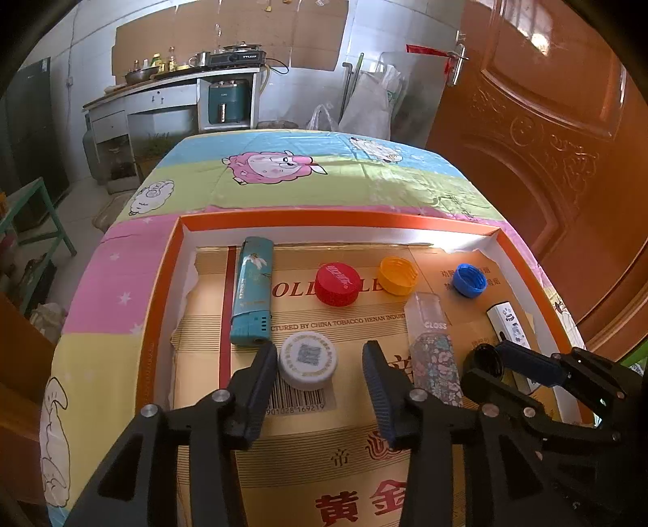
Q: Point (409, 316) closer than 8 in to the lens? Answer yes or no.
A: Yes.
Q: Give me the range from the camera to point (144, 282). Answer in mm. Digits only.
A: 150
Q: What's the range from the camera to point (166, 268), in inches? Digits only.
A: 5.1
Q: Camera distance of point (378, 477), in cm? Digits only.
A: 9.5
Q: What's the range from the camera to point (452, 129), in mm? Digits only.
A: 665
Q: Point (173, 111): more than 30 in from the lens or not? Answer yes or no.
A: Yes.
